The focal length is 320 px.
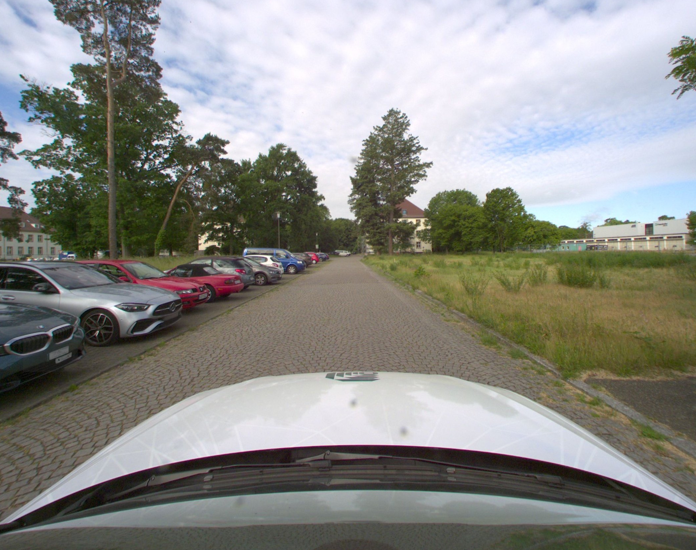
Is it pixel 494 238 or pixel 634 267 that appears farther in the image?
pixel 494 238

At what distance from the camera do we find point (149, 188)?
4457cm

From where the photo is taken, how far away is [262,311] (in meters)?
8.73

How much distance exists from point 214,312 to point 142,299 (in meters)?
2.99

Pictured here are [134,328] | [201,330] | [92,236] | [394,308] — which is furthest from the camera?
[92,236]

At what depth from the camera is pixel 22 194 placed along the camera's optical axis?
43637 millimetres

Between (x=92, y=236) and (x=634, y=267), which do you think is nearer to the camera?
(x=634, y=267)

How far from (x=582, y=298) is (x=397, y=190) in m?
56.7

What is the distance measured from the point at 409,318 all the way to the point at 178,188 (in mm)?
47829

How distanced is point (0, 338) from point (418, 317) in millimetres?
6724

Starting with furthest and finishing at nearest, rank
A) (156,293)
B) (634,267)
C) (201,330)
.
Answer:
(634,267)
(201,330)
(156,293)

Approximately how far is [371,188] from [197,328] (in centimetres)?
5683

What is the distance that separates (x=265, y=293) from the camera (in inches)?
515

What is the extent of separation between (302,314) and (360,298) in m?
2.98

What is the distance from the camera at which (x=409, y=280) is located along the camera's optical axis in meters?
14.8

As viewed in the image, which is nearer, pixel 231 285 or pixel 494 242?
pixel 231 285

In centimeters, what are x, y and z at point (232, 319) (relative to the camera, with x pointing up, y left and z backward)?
(-104, 276, -782)

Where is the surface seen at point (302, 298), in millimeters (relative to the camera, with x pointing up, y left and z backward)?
(-763, 1494, -10679)

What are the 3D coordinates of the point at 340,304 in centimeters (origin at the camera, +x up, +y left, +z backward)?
(-82, 20, -926)

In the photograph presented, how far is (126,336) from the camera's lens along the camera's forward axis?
19.1ft

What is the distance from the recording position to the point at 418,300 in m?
10.4

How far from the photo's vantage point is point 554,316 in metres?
5.97

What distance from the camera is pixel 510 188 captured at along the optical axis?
52161mm
